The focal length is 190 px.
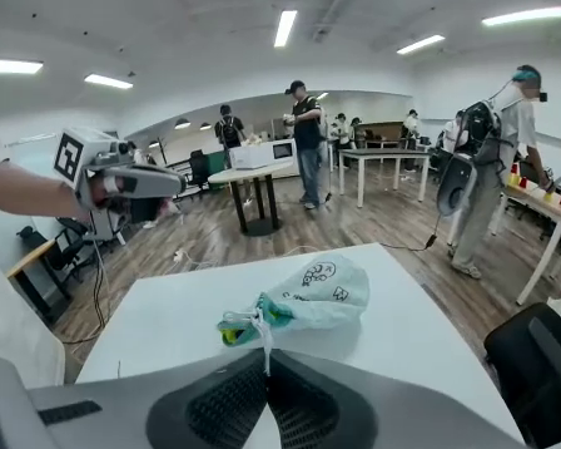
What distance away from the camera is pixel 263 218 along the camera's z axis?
2.772 meters

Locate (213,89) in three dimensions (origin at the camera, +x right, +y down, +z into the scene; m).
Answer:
(-1.594, -3.416, 4.198)

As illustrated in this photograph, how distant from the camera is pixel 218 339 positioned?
0.790ft

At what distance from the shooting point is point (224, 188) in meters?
5.147

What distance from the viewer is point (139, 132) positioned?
4.528 metres

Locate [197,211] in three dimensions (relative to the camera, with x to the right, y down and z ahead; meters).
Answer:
(-1.696, -0.302, 3.708)

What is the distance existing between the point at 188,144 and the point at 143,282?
5.941 m

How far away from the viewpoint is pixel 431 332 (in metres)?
0.202

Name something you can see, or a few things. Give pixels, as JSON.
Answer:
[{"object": "white pull cord", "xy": [264, 335]}]

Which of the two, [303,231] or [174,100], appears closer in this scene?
[303,231]

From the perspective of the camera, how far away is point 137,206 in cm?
25.3

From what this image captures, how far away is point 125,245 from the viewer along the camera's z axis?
2.809 meters

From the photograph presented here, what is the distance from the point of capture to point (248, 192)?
393.7 centimetres

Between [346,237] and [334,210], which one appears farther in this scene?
[334,210]

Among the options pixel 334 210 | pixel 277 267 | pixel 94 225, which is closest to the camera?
pixel 94 225

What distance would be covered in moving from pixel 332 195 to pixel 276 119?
2.956 metres

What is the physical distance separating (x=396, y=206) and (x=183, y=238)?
3.220 metres

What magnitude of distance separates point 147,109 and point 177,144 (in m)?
1.322
